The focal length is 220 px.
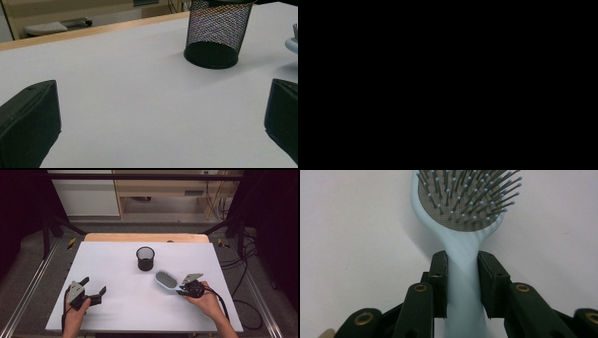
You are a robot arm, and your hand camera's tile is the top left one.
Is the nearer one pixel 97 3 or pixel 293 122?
pixel 293 122

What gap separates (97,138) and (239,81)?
19.8cm

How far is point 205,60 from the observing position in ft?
1.041

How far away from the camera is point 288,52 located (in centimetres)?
37.3

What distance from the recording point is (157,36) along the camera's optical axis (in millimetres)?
418

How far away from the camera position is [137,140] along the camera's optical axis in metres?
0.209

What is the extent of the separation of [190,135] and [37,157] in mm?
163

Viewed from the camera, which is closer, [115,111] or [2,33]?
[115,111]

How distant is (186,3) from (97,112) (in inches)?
65.77

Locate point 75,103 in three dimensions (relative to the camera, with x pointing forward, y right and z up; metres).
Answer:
(0.249, -0.085, -0.023)

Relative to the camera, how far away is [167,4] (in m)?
1.662

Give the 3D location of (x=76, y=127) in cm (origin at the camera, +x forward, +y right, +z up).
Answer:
(22.0, -7.3, -4.3)

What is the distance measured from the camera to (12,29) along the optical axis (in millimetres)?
1229

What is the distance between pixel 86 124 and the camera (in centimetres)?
22.2

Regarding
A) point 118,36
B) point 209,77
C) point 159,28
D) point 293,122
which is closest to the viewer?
point 293,122

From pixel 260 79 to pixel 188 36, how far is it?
0.371 ft

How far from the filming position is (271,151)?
0.203 meters

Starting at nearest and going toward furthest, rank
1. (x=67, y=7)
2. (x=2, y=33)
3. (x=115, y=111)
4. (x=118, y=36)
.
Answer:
(x=115, y=111) → (x=118, y=36) → (x=2, y=33) → (x=67, y=7)

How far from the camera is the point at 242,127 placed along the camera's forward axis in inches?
8.90

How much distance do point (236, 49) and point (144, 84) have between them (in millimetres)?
141

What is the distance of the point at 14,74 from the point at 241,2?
0.314 metres

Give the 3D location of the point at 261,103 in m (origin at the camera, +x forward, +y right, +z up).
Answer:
(0.258, 0.127, -0.022)
